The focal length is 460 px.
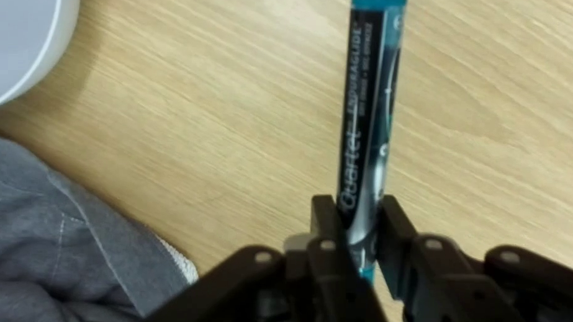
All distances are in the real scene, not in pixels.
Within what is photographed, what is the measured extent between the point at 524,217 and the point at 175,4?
279mm

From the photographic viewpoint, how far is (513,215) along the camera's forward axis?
32.0 centimetres

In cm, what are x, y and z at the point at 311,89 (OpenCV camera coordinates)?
(1.7, -4.9, 31.0)

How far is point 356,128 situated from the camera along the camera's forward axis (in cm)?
14.0

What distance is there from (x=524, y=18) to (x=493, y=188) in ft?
0.366

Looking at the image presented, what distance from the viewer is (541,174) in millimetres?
314

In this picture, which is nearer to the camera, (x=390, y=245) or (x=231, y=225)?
(x=390, y=245)

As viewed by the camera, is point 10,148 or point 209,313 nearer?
point 209,313

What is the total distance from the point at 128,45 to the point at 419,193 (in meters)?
0.225

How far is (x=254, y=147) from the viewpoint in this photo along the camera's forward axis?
320 mm

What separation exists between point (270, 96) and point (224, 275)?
0.215 metres

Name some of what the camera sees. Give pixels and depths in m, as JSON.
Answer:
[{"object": "marker", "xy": [369, 93], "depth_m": 0.135}]

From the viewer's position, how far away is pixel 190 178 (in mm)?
327

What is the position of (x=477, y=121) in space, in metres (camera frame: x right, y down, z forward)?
(0.127, -0.026, 0.310)

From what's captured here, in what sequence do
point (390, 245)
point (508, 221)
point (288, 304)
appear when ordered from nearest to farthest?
point (288, 304), point (390, 245), point (508, 221)

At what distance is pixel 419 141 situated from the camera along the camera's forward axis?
31.4 centimetres

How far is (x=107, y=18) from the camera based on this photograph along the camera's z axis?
0.308 meters

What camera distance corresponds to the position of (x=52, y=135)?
327 millimetres
